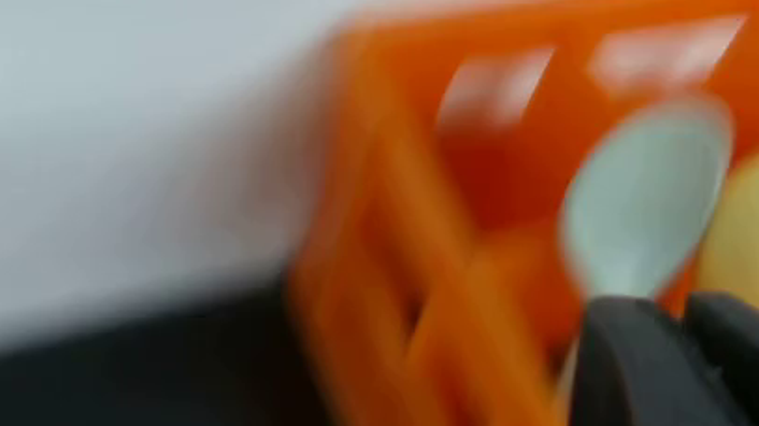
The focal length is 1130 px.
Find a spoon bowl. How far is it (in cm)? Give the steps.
Pixel: (647, 193)
Opposite edges: (576, 172), (707, 224)
Size in pixels = √((707 − 576)² + (224 − 172)²) = 141 px
Physical size ≈ 3.3 cm
Depth = focal length × physical size / size in pixels = 1130 × 3.3 / 141 = 26.4 cm
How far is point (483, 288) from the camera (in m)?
0.273
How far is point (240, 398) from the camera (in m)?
0.389
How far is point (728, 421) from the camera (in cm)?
8.6
